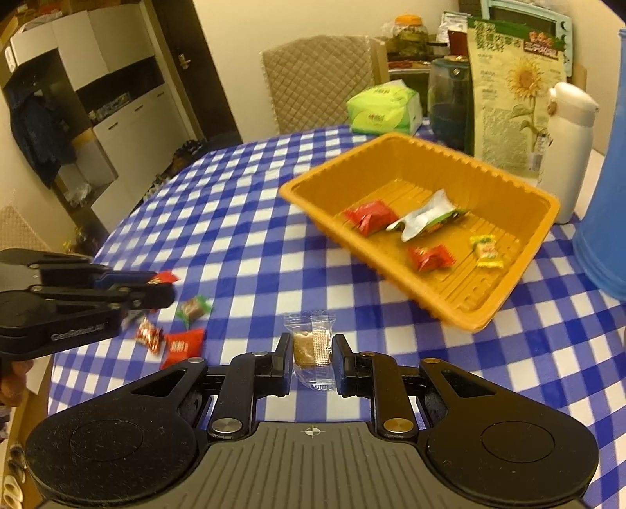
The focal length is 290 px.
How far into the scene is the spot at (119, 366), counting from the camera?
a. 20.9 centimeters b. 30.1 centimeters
b
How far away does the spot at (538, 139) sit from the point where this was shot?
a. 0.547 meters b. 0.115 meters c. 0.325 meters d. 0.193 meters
c
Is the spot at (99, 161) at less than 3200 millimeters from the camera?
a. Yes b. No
a
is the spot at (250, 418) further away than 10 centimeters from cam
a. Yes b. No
b
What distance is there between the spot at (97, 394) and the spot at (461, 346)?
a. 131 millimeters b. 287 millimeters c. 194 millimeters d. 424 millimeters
d
